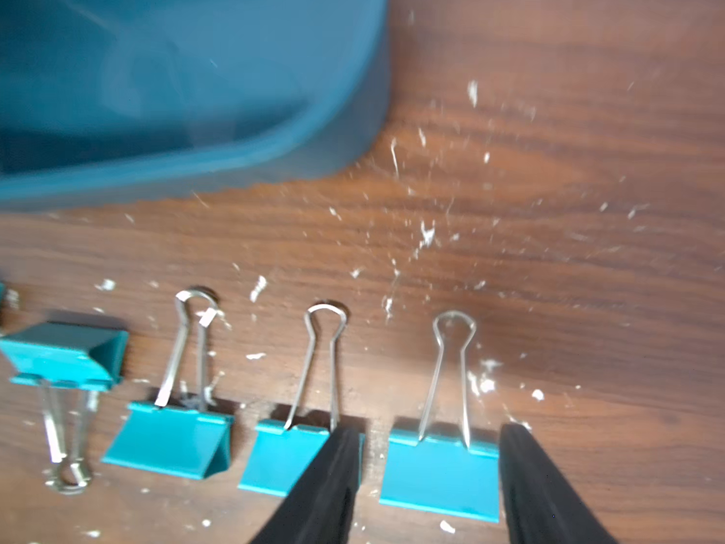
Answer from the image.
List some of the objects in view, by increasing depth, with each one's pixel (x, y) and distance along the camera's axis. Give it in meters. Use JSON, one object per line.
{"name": "teal binder clip", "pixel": [457, 477], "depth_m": 0.148}
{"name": "teal binder clip", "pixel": [282, 452], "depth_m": 0.154}
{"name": "teal binder clip", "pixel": [191, 441], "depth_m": 0.159}

